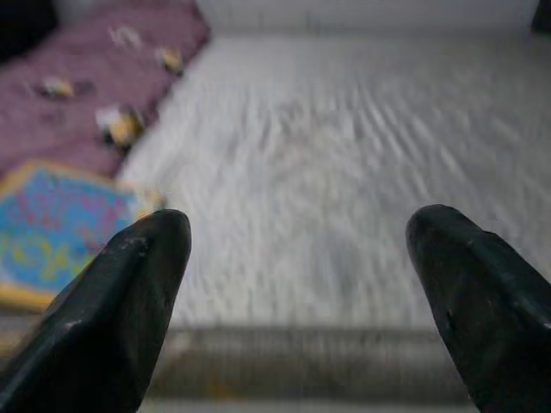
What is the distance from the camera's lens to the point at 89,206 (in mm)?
399

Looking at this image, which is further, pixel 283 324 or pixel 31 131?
pixel 31 131

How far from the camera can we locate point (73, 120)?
23.71 inches

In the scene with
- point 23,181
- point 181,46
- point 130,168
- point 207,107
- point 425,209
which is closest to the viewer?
point 425,209

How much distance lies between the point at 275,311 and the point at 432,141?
420 mm

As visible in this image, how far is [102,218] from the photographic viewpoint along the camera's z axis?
15.35 inches

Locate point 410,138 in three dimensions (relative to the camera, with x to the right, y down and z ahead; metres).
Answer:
(0.221, -0.114, 0.580)

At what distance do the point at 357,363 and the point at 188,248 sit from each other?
0.764 ft

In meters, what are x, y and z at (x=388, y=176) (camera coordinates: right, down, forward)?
(0.154, -0.042, 0.484)

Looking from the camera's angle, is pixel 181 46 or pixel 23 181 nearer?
pixel 23 181

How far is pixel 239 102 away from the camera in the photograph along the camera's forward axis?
28.78 inches

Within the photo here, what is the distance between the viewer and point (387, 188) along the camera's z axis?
460mm

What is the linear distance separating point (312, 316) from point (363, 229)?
131 mm

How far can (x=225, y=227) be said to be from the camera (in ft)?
1.321

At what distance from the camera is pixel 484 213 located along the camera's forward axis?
413 mm

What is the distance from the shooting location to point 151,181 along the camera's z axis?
19.34 inches

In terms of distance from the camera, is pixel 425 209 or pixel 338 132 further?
pixel 338 132

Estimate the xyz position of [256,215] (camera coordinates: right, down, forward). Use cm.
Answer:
(-2.4, 1.0, 41.9)

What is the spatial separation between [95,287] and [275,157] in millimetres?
485

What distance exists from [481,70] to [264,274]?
2.970 ft

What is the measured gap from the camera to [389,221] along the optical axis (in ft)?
1.322

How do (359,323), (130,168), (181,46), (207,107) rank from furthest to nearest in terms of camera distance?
1. (181,46)
2. (207,107)
3. (130,168)
4. (359,323)
